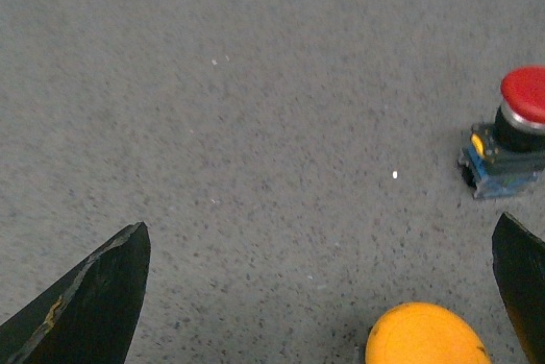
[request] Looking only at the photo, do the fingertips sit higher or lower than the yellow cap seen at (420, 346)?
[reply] higher
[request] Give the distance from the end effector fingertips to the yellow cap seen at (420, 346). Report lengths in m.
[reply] approx. 0.062 meters
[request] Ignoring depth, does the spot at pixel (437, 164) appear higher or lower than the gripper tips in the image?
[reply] higher
